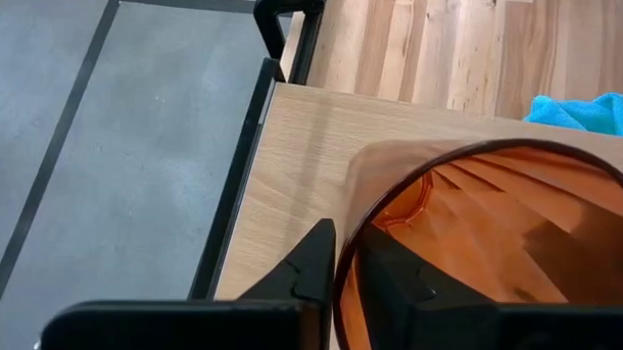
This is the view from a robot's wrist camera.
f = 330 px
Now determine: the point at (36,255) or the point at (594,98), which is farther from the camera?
the point at (36,255)
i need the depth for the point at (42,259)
about 1.34m
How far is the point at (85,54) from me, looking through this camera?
about 1.57m
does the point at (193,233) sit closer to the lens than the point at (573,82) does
no
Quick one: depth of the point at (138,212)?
about 1.32m
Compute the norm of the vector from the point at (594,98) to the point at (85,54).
about 1.90m
